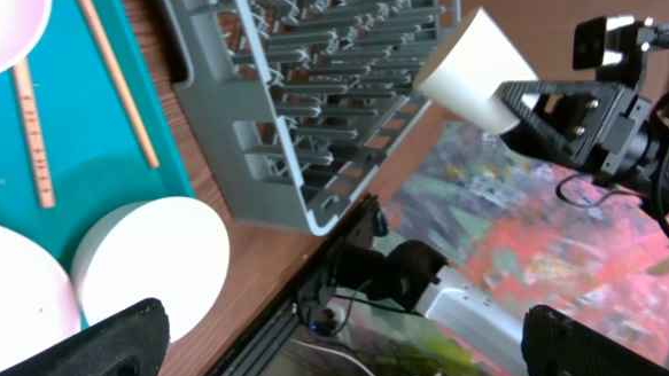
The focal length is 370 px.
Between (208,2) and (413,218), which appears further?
(413,218)

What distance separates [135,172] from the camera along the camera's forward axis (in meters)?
0.31

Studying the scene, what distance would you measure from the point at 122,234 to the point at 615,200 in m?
0.97

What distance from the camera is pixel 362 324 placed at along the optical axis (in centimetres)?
158.0

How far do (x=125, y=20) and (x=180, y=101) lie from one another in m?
0.08

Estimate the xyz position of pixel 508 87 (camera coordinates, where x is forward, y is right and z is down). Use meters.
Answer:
(0.275, 0.131, -0.076)

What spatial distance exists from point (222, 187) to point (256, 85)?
0.458 ft

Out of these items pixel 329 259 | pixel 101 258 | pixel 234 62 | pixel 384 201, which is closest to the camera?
pixel 101 258

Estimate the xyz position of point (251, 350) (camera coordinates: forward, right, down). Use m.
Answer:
(0.434, -0.095, 0.188)

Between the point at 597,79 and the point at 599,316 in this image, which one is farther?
the point at 599,316

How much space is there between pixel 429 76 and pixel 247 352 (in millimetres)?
357

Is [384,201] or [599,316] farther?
[599,316]

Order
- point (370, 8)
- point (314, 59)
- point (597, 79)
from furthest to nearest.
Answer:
point (314, 59)
point (370, 8)
point (597, 79)

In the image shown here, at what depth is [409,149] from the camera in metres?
0.79

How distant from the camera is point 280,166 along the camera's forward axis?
13.24 inches

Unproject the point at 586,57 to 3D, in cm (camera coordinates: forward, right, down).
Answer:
(31.6, 22.1, -11.4)

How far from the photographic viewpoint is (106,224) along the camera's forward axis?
0.866 ft

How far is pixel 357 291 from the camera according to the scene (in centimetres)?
51.5

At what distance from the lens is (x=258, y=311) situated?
0.47 metres

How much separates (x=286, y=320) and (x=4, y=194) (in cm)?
32.6

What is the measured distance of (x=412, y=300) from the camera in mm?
461

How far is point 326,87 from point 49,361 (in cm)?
36.5

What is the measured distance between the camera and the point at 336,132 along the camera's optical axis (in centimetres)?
43.4
